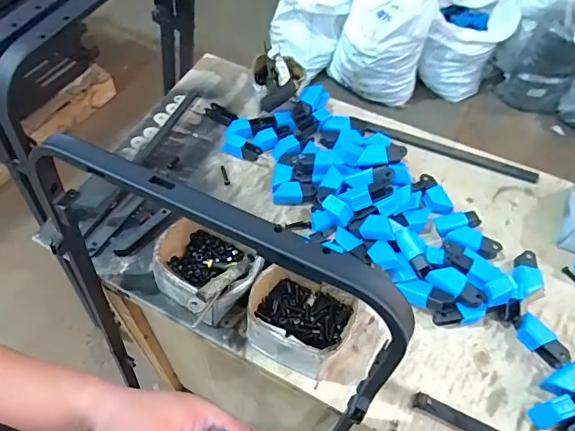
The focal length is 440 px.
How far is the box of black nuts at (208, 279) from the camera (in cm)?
71.1
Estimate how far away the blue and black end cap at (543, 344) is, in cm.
67.0
